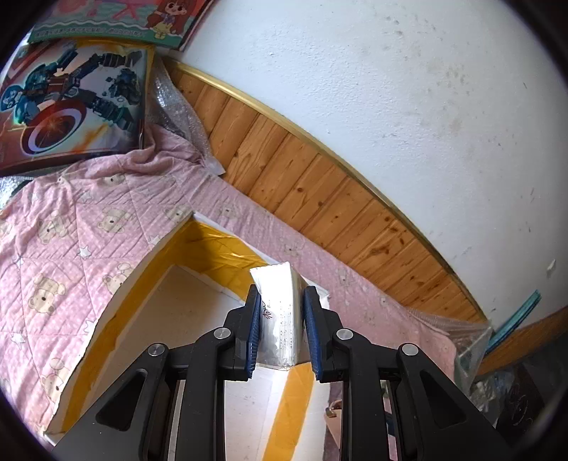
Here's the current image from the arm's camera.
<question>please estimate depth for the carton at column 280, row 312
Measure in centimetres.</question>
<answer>About 9.8 cm</answer>
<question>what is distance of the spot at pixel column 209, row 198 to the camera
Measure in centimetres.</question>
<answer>About 49.1 cm</answer>
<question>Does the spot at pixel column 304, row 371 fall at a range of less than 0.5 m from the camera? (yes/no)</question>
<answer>Yes</answer>
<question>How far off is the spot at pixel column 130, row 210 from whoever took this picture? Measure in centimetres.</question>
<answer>About 33.2 cm</answer>
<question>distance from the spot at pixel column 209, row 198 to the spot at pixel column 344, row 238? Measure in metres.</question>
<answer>About 0.382 m</answer>
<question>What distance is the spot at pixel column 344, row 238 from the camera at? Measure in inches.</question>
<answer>About 24.2 in</answer>
